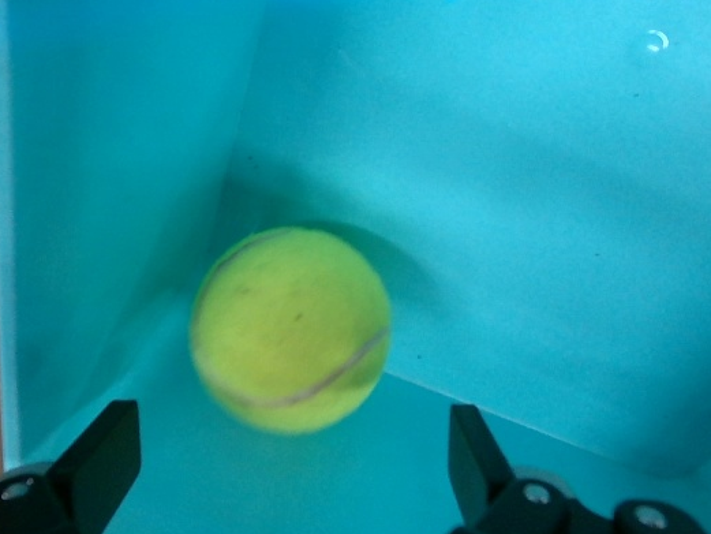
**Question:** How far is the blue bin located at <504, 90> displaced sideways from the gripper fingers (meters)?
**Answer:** right by 0.064 m

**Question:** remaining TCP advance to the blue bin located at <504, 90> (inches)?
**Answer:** approximately 0.4 in

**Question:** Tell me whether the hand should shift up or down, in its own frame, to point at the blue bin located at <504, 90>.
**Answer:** up

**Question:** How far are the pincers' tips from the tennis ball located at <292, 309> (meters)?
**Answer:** approximately 0.033 m

